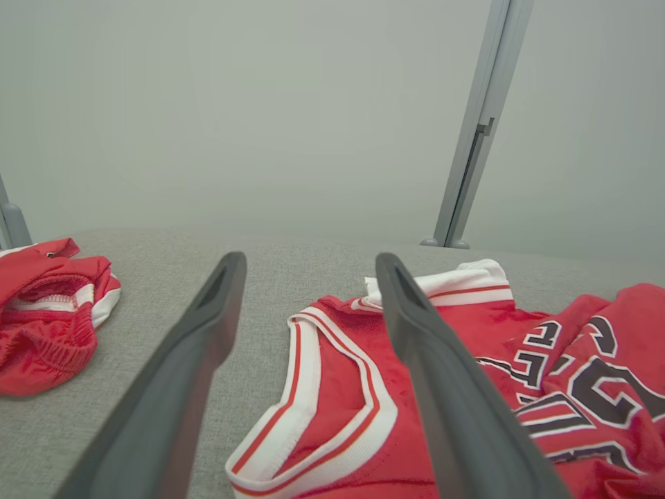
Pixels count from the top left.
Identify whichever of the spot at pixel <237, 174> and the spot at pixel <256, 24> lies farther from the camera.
The spot at pixel <237, 174>
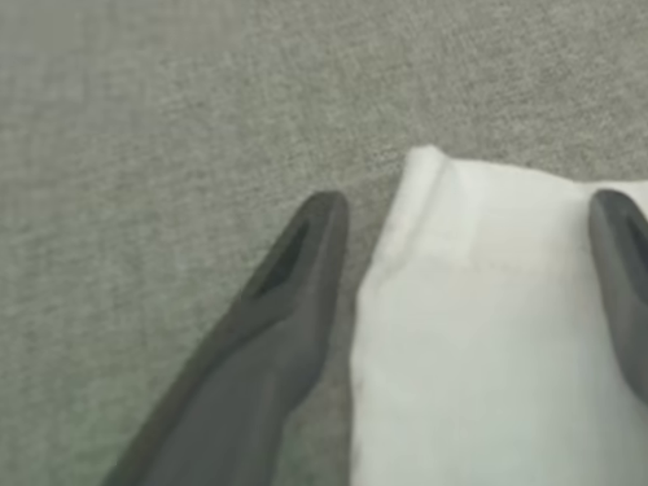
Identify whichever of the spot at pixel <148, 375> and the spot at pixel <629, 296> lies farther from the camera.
The spot at pixel <148, 375>
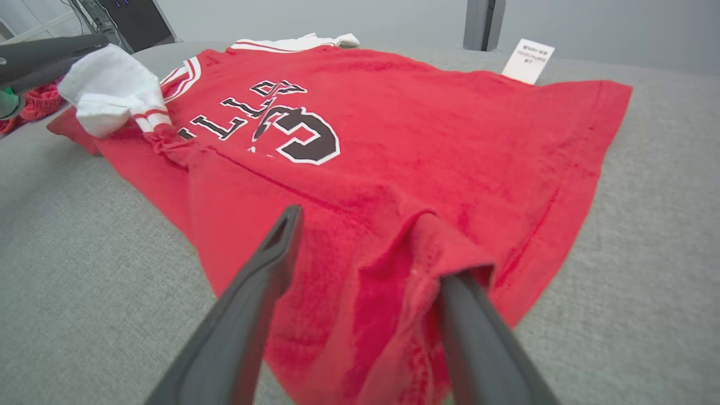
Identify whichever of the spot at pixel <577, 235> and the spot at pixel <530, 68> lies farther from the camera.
The spot at pixel <530, 68>
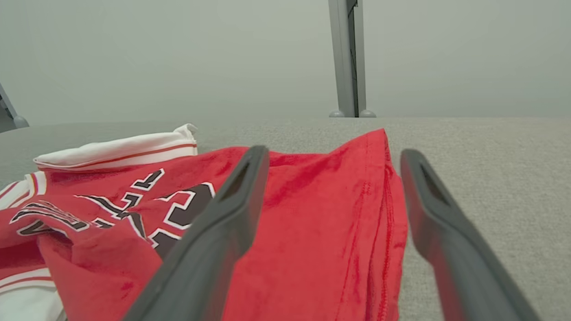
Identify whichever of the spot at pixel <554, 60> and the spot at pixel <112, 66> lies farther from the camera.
The spot at pixel <112, 66>
